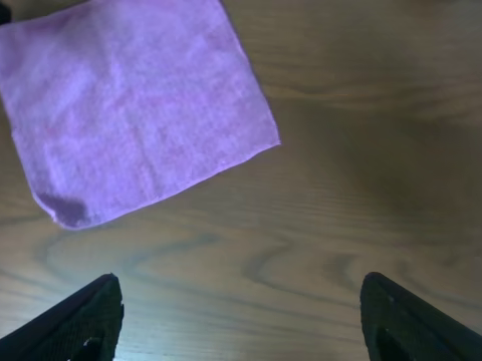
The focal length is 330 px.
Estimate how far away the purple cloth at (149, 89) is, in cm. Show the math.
Actual size ≈ 30.0 cm
Edge pixels: (13, 138), (245, 56)
Size in pixels = √((245 − 13)² + (138 − 56)²) = 246 px
Distance = focal length × actual size / size in pixels = 330 × 30.0 / 246 = 40.2 cm
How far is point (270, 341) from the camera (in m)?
0.34
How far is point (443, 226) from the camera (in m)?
0.38
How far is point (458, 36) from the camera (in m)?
0.44
